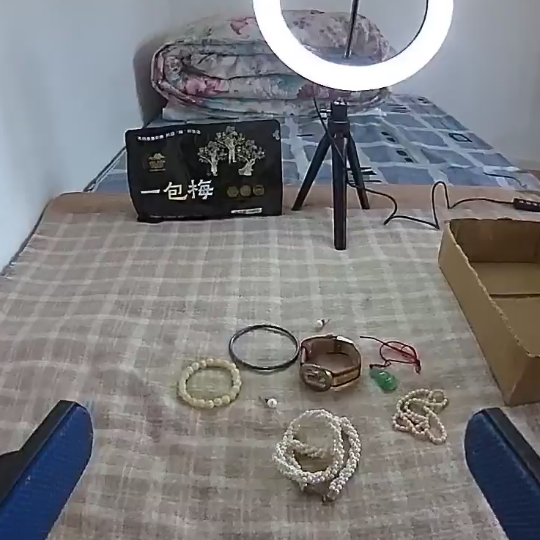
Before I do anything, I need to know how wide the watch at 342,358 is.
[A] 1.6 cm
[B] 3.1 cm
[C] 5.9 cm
C

